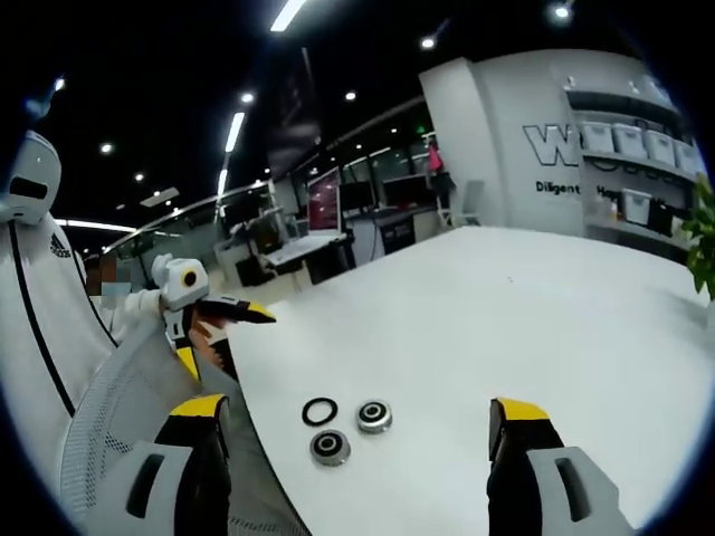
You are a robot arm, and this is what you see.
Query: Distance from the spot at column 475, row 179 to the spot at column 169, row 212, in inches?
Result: 209.4
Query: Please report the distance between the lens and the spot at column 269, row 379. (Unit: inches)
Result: 13.7
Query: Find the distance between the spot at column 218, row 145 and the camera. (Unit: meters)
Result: 2.720
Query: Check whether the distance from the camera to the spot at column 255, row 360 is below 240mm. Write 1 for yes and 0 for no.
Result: 0
